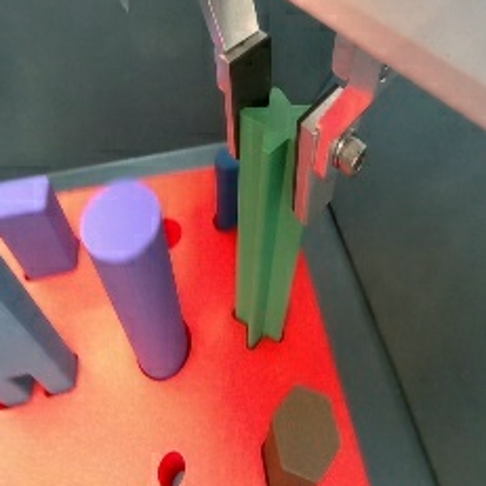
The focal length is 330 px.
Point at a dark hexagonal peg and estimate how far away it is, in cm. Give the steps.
Pixel: (301, 438)
Opposite edges: (270, 430), (330, 460)
Size in the image = sqrt((330 - 270)**2 + (460 - 430)**2) = 67 px
True size ~ 2.9 cm
Depth = focal length * true size / size in the image = 330 * 2.9 / 67 = 14.3 cm
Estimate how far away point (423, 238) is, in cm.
27.1
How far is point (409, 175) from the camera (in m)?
0.29
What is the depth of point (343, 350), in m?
0.28
